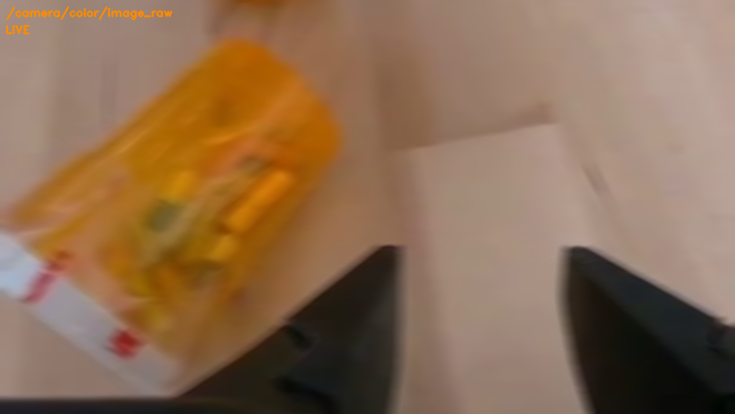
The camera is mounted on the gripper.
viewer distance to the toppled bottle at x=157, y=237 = 11.4 centimeters
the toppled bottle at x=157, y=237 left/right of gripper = left
